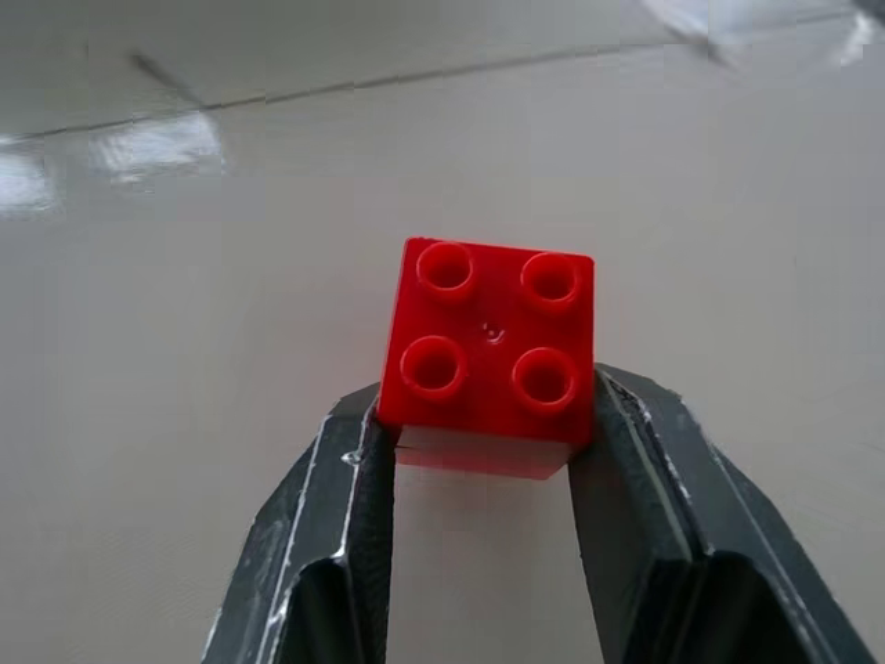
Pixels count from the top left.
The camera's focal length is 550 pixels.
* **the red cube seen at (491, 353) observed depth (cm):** 8.2
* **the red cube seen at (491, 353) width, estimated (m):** 0.030
